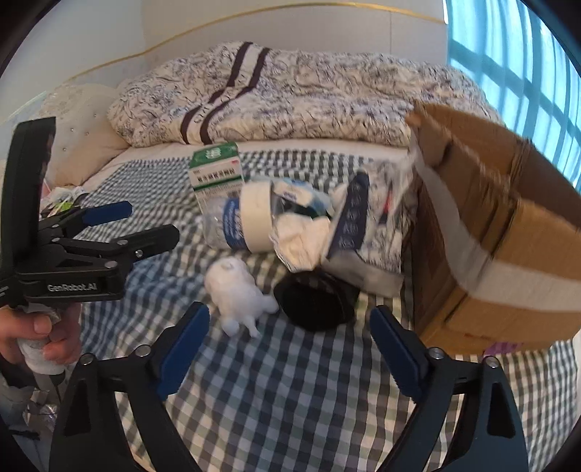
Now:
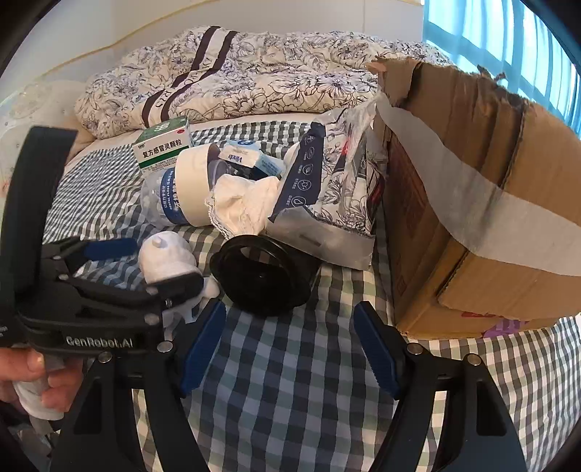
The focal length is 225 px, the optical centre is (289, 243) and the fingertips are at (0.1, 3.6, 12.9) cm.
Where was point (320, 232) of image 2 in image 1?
[366, 271]
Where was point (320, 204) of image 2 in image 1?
[367, 250]
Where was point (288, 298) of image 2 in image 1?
[338, 319]
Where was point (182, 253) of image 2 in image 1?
[247, 276]
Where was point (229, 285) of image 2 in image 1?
[288, 306]
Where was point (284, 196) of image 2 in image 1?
[337, 238]
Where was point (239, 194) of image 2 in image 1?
[298, 231]
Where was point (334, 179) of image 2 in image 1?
[380, 233]
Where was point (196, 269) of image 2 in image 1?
[257, 289]
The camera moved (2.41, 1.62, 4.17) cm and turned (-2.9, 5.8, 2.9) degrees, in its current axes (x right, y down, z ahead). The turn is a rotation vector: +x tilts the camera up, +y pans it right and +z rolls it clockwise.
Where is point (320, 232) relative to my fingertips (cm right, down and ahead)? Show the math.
Match in image 1: (366, 271)
Lens distortion: small
With the camera's turn undone = (366, 271) rotated by (2.9, -5.8, -2.9) degrees = (342, 256)
Parallax in y = 256 − 232 = 24 px
Pixels from centre = 256 − 243 = 13 px
Depth = (focal length × move down − pixels from centre × move ahead) ÷ parallax = (225 × 1.62 − 13 × 4.17) ÷ 24 = (364.5 − 54.21) ÷ 24 = 310.29 ÷ 24 = 12.9 cm
Right of the camera = (x − centre x) × depth ÷ focal length = (320 − 289) × 12.9 ÷ 225 = 1.8 cm
Down from the camera = (y − centre y) × depth ÷ focal length = (232 − 243) × 12.9 ÷ 225 = -0.6 cm
From the fingertips = (right, down, depth) − fingertips = (1.8, -0.6, 12.9) − (0.1, 3.6, 12.9) = (1.7, -4.2, 0.0) cm
If I closed now, would that point be between the fingertips? no
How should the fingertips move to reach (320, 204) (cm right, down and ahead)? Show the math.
Match in image 1: (367, 250)
Lens distortion: small
With the camera's turn undone = (367, 250) rotated by (2.9, -5.8, -2.9) degrees = (342, 235)
Parallax in y = 235 − 204 = 31 px
Pixels from centre = 235 − 243 = -8 px
Depth = (focal length × move down − pixels from centre × move ahead) ÷ parallax = (225 × 1.62 − (-8) × 4.17) ÷ 31 = (364.5 − (-33.36)) ÷ 31 = 397.86 ÷ 31 = 12.8 cm
Right of the camera = (x − centre x) × depth ÷ focal length = (320 − 289) × 12.8 ÷ 225 = 1.8 cm
Down from the camera = (y − centre y) × depth ÷ focal length = (204 − 243) × 12.8 ÷ 225 = -2.2 cm
From the fingertips = (right, down, depth) − fingertips = (1.8, -2.2, 12.8) − (0.1, 3.6, 12.9) = (1.7, -5.8, -0.1) cm
If I closed now, would that point be between the fingertips? no
